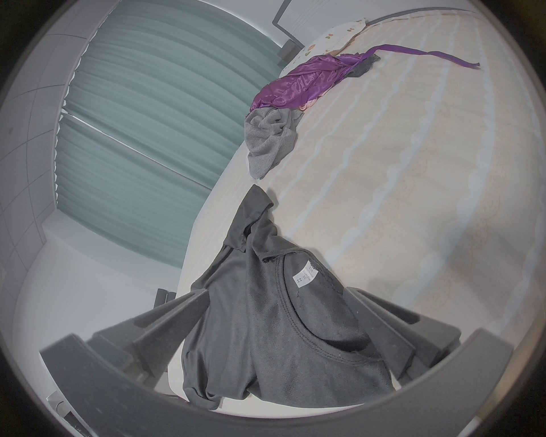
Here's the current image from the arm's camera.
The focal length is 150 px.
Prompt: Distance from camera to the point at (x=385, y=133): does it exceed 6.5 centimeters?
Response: Yes.

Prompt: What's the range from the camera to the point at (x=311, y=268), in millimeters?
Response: Its depth is about 162 millimeters.

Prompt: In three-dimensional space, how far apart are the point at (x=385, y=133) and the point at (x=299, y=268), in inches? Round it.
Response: The distance is about 8 inches.

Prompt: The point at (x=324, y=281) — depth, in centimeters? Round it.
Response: The camera is 14 centimeters from the point at (x=324, y=281).

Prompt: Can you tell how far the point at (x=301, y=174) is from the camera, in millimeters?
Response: 255 millimeters or so.

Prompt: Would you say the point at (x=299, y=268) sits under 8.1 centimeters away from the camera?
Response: No.

